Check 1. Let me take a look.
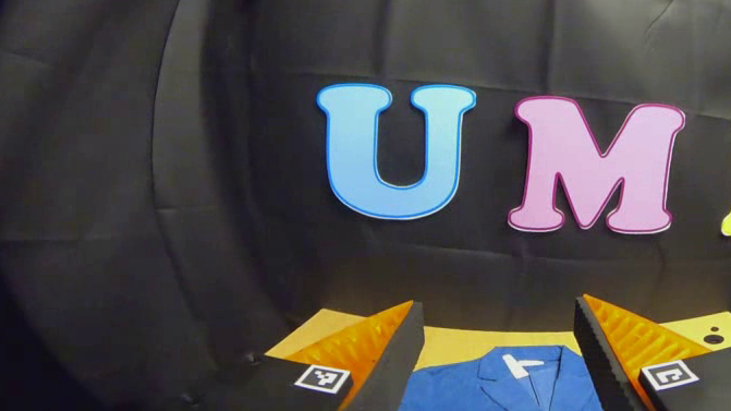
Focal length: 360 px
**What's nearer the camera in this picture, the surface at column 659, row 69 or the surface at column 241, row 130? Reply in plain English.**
Out of the surface at column 659, row 69 and the surface at column 241, row 130, closest to the camera is the surface at column 659, row 69.

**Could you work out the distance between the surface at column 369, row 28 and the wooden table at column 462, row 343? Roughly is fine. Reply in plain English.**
From the surface at column 369, row 28 to the wooden table at column 462, row 343 it is 30 inches.

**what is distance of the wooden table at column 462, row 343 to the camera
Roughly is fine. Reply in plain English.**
Seen from the camera, the wooden table at column 462, row 343 lies at a depth of 27 inches.

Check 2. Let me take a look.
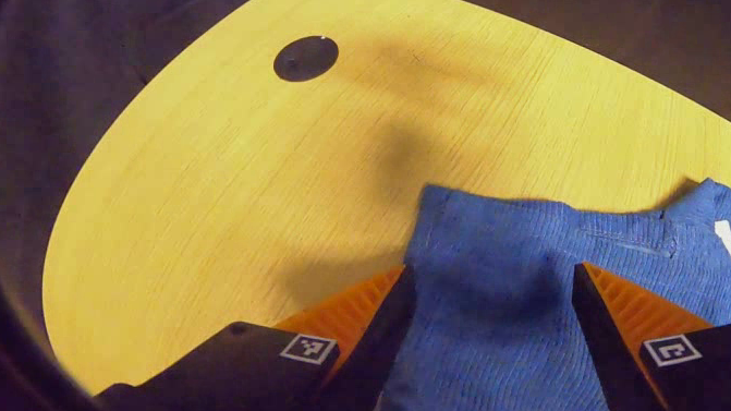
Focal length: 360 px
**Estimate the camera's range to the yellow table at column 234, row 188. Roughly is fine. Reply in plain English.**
The z-distance from the camera to the yellow table at column 234, row 188 is 11 inches.

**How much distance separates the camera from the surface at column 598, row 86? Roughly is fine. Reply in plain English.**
The surface at column 598, row 86 has a depth from the camera of 9 inches.

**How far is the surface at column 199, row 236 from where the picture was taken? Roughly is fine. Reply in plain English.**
From the viewpoint of this photo, the surface at column 199, row 236 is 10 inches away.

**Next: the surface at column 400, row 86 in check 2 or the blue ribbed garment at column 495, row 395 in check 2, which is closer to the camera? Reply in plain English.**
In the comparison between the surface at column 400, row 86 in check 2 and the blue ribbed garment at column 495, row 395 in check 2, the closer to the camera is the blue ribbed garment at column 495, row 395 in check 2.

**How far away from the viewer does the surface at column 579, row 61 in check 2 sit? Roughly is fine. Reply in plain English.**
The camera sees the surface at column 579, row 61 in check 2 at a depth of 9 inches.

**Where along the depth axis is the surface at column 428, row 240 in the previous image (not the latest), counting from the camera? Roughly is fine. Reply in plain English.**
The surface at column 428, row 240 in the previous image (not the latest) appears at a camera distance of 28 inches.

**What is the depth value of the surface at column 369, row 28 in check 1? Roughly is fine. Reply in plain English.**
The camera depth at the surface at column 369, row 28 in check 1 is 24 inches.

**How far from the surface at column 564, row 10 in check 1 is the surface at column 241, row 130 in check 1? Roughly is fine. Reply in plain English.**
A string stretched from the surface at column 241, row 130 in check 1 to the surface at column 564, row 10 in check 1 would measure 30 inches.

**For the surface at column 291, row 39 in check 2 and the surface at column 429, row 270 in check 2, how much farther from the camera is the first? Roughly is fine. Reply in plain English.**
Along the optical axis, the surface at column 291, row 39 in check 2 is offset behind the surface at column 429, row 270 in check 2 by 4 inches.

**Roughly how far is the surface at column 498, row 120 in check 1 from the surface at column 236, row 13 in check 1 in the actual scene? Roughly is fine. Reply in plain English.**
The actual distance between the surface at column 498, row 120 in check 1 and the surface at column 236, row 13 in check 1 is close to 27 inches.

